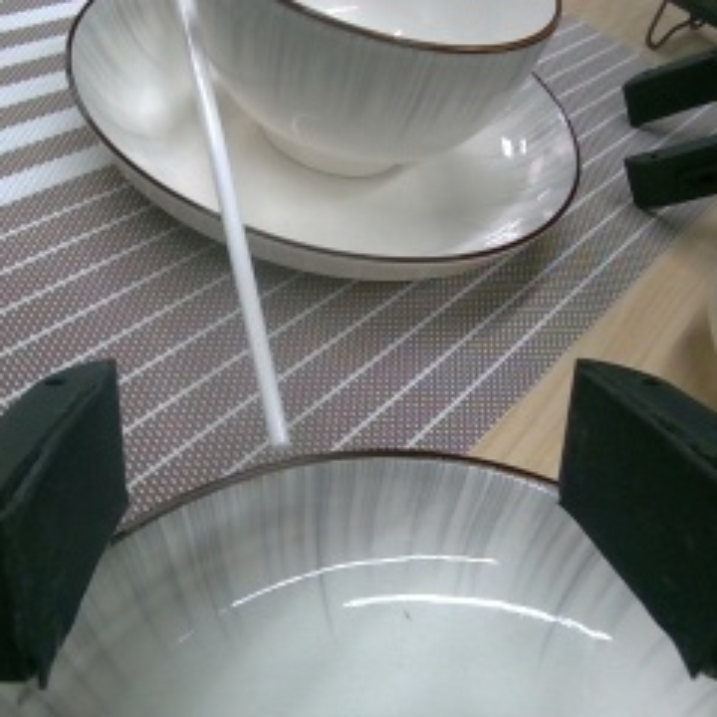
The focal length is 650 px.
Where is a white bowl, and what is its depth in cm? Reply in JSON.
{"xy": [371, 82], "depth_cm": 17.1}
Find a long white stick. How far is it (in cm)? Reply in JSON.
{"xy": [207, 109], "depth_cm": 19.0}
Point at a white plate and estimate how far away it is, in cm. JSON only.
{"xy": [419, 222], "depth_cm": 22.5}
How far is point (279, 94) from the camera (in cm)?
18.5
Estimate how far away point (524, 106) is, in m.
0.255
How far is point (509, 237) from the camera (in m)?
0.213
